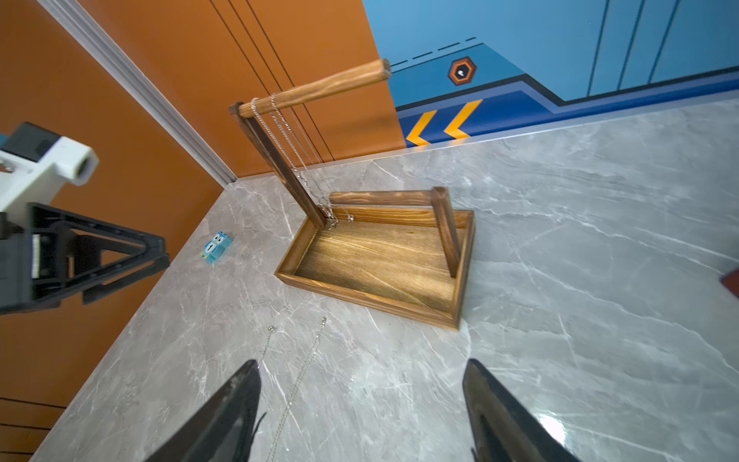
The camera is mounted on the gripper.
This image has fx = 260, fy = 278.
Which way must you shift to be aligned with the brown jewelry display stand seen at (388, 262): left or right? Right
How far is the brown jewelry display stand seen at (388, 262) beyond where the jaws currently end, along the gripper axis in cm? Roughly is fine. 28 cm
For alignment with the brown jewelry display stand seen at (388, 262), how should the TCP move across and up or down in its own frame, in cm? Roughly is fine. Right by 4 cm, down by 14 cm
